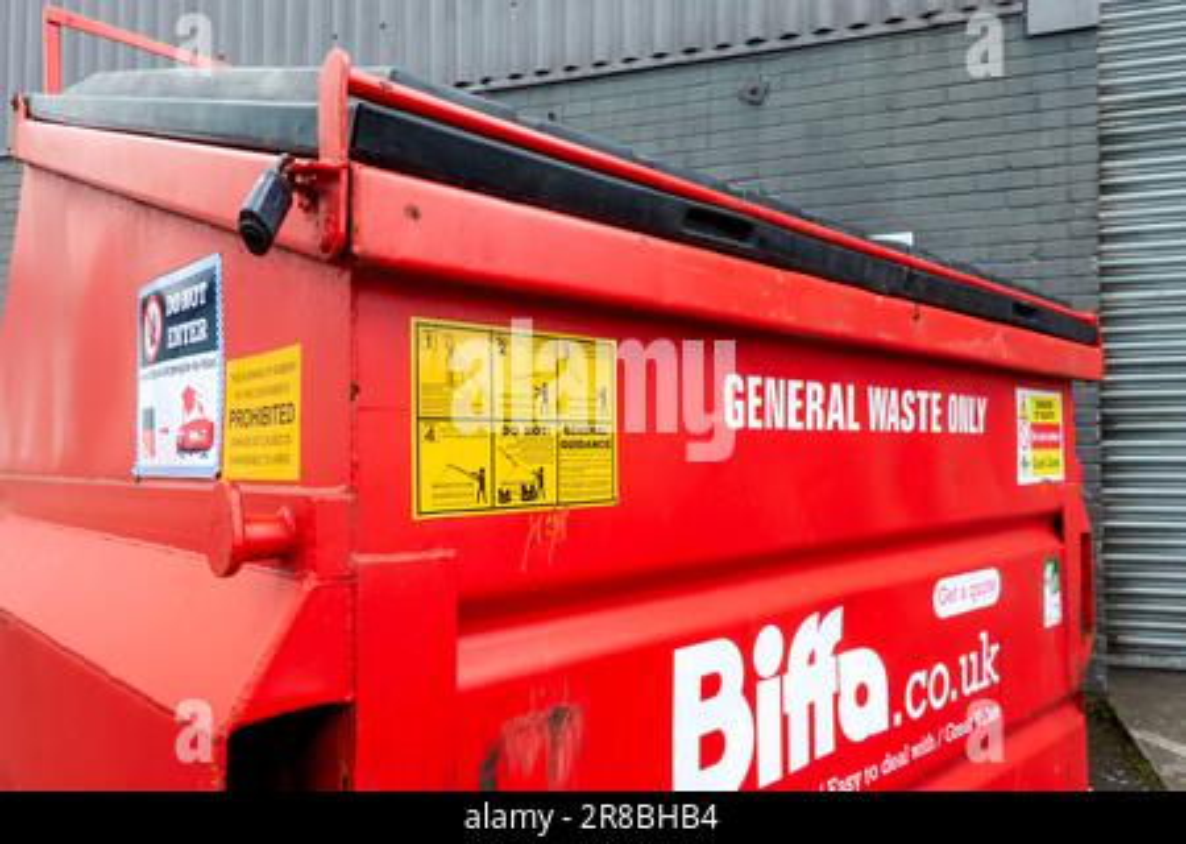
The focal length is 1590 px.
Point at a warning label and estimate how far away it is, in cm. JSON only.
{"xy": [180, 373], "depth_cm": 245.8}
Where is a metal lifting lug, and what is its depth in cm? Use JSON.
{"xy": [246, 534], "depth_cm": 204.7}
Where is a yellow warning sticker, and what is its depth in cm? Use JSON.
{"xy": [512, 420], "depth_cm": 225.2}
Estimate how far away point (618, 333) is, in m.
2.409
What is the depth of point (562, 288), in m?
2.280
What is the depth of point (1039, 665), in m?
3.668
